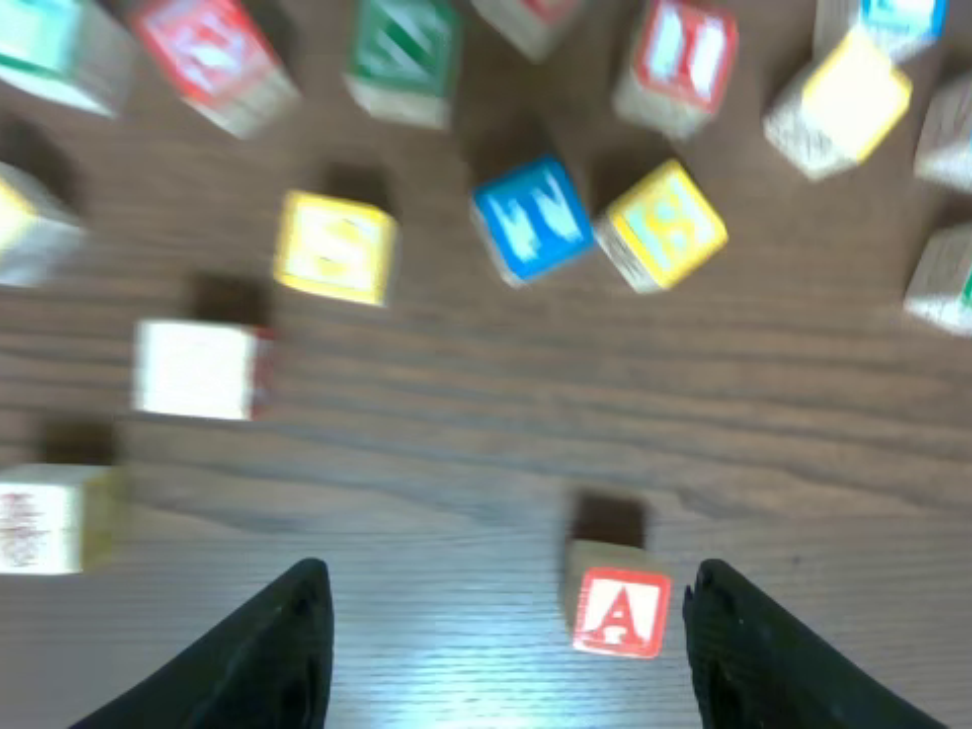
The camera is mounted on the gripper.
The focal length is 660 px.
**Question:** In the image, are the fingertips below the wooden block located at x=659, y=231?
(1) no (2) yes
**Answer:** 2

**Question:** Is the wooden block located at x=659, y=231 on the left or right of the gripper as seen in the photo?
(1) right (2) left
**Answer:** 1

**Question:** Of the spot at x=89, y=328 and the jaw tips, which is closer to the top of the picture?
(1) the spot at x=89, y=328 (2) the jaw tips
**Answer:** 1

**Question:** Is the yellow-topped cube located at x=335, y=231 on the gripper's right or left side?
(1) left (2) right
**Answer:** 1

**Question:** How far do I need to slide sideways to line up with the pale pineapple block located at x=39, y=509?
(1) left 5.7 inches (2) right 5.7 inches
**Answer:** 1

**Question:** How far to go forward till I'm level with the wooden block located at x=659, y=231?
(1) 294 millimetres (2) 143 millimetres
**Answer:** 2

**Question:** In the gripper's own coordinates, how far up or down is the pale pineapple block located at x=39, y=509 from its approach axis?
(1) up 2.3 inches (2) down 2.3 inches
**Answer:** 2

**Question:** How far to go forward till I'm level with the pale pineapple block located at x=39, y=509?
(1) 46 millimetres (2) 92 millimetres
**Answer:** 2

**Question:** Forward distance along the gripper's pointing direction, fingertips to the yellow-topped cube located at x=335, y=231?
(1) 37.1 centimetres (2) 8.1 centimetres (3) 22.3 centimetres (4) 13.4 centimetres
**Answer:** 4

